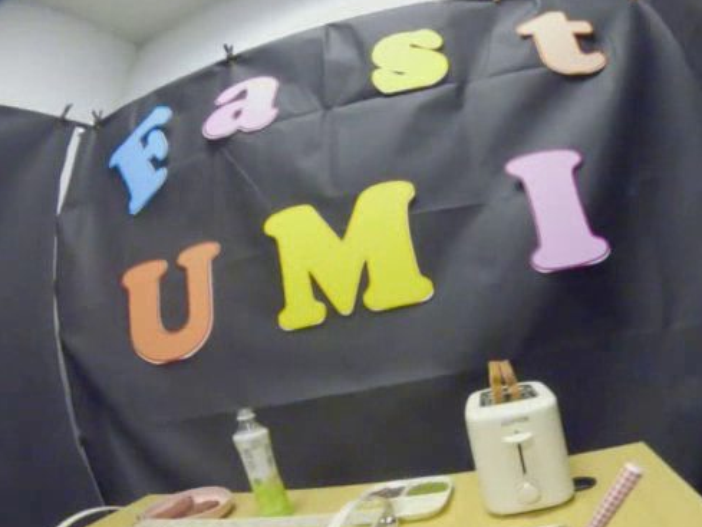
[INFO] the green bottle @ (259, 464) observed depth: 679 millimetres.
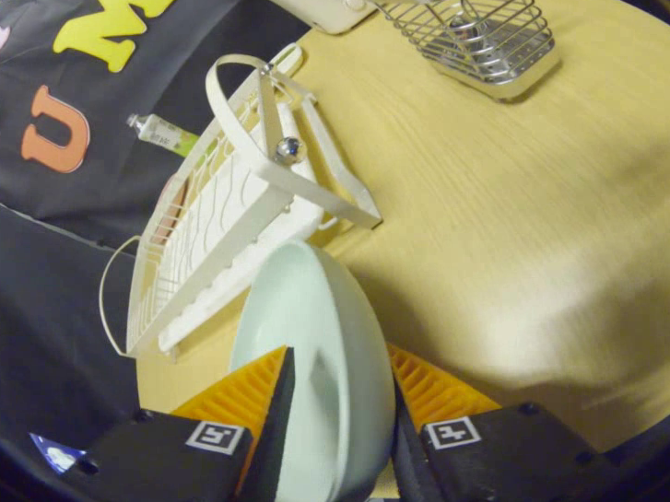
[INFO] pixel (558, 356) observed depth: 90 millimetres.
